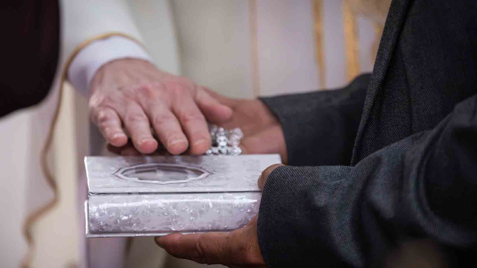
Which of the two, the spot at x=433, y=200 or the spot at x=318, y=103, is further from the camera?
When the spot at x=433, y=200 and the spot at x=318, y=103 are compared by camera distance, the farther is the spot at x=318, y=103.
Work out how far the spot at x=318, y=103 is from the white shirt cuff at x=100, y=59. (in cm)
In the real scene, the spot at x=318, y=103 and the white shirt cuff at x=100, y=59 are separated by 28.7 cm, point to point.
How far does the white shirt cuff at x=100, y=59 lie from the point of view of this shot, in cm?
The z-distance from the camera to the white shirt cuff at x=100, y=59 is 110.4 cm.
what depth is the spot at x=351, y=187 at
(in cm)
The z-distance from the camera to the spot at x=351, y=187 is 76.1 cm.
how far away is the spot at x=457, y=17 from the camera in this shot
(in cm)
The depth of the spot at x=457, y=17 is 79.9 cm.
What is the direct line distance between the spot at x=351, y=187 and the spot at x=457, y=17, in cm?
As the crow flies, the spot at x=351, y=187 to the spot at x=457, y=17 is 19.1 cm.
